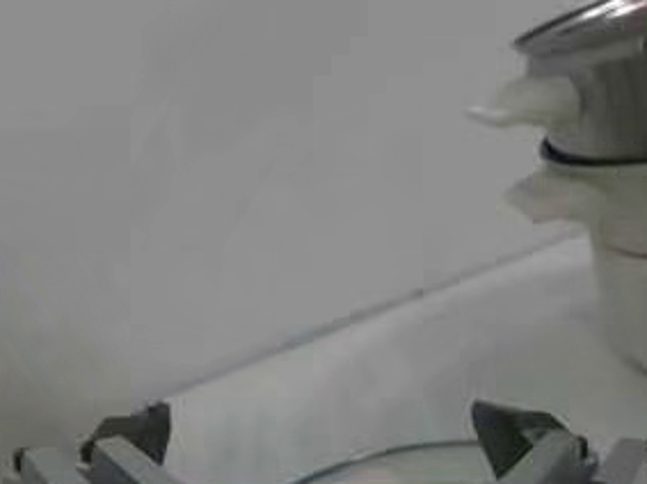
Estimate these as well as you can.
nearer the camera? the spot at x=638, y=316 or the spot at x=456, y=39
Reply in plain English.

Between the spot at x=638, y=316 and the spot at x=456, y=39, the one that comes first in depth is the spot at x=638, y=316.

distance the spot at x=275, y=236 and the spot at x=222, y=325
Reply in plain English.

Between the spot at x=275, y=236 and the spot at x=222, y=325, the distance is 10.6 cm.

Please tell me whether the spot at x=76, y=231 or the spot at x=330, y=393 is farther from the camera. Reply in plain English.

Between the spot at x=76, y=231 and the spot at x=330, y=393, the object deeper in the scene is the spot at x=76, y=231.

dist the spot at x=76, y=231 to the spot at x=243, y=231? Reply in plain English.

The straight-line distance between the spot at x=76, y=231 and the spot at x=243, y=231 is 16.4 cm.

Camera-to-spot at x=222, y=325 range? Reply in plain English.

By my estimate, the spot at x=222, y=325 is 75.8 cm from the camera.

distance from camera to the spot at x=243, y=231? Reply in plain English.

The camera is separated from the spot at x=243, y=231 by 74.0 cm.

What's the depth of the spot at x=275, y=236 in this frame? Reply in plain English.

Looking through the camera, the spot at x=275, y=236 is about 74.4 cm away.

